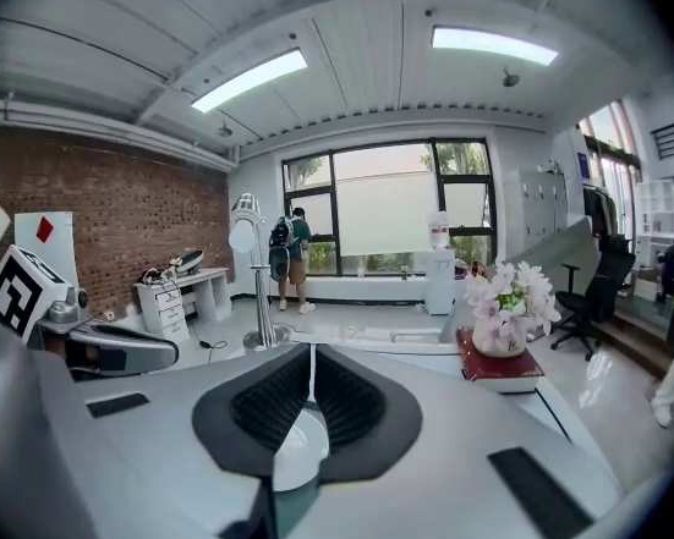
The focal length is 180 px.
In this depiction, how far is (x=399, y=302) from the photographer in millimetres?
2762

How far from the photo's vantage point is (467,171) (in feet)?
8.08

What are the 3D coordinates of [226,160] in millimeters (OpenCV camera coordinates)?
(-1887, -1894, 2559)

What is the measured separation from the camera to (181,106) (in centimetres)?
130.8

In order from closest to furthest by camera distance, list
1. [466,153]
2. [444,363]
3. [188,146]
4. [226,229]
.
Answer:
[444,363] < [188,146] < [466,153] < [226,229]

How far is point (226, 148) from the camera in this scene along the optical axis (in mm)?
2676

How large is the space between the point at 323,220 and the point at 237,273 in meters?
2.01

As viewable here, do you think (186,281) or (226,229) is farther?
(226,229)

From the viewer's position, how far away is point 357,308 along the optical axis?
9.200ft

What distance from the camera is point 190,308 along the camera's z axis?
2317mm

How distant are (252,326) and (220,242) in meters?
1.82

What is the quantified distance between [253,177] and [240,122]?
1.04 m

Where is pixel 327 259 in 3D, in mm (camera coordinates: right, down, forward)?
(-171, -172, 3241)

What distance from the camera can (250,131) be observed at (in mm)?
2338

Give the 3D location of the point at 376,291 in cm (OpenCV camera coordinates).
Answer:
(59.9, 33.8, 281.8)

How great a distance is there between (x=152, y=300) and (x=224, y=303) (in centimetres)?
114.5

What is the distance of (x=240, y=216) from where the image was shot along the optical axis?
1.042 feet

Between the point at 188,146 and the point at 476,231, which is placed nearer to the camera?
the point at 188,146

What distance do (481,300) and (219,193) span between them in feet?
12.72

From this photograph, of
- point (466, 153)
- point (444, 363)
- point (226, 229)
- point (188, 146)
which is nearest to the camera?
point (444, 363)

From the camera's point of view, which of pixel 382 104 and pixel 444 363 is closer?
pixel 444 363

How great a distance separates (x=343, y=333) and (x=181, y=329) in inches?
78.90

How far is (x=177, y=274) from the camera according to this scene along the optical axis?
1850 millimetres
